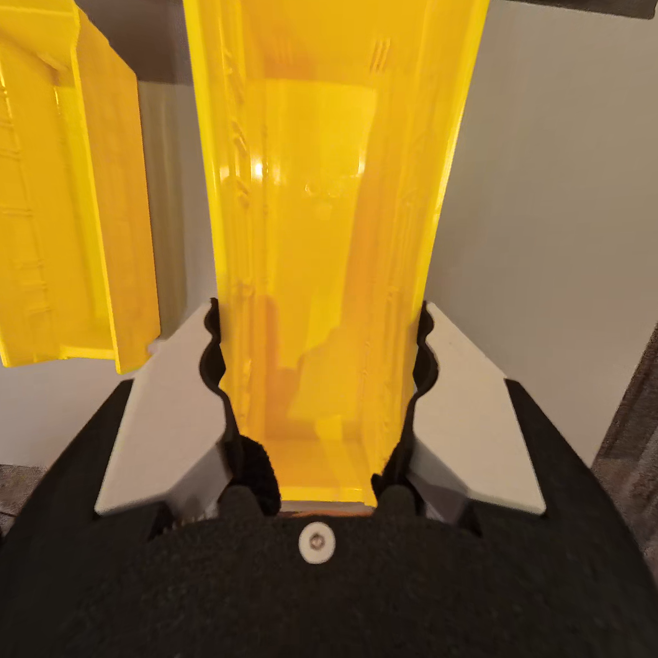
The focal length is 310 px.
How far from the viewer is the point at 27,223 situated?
0.917ft

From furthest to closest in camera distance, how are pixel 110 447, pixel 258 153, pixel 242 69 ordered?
pixel 258 153 → pixel 242 69 → pixel 110 447

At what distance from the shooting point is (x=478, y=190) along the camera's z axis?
33.5 cm

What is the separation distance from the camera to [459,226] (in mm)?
346

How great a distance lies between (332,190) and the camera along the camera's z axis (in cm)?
21.4

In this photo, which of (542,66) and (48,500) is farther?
(542,66)

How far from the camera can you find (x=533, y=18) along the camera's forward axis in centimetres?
29.0

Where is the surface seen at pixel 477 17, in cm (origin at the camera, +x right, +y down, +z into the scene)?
(5.2, -10.9, 11.0)

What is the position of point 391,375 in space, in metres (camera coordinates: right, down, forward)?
(0.035, 0.026, 0.173)

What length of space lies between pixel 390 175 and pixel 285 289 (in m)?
0.105

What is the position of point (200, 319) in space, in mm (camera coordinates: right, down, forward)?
(-47, -3, 112)

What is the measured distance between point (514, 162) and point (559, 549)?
38.0cm

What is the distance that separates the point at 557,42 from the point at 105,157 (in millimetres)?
420

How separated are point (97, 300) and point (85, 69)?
231 mm

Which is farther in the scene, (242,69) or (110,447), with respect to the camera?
(242,69)

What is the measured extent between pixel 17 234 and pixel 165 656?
37.0 centimetres

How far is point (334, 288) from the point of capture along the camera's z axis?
0.236m

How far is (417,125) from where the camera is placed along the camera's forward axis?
0.151 metres

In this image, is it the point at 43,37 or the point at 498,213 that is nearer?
the point at 43,37

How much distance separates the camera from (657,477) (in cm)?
126.1

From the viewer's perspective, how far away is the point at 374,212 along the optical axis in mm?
209

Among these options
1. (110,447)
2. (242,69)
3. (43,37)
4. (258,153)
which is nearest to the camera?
(110,447)

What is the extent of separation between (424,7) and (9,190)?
1.124 feet
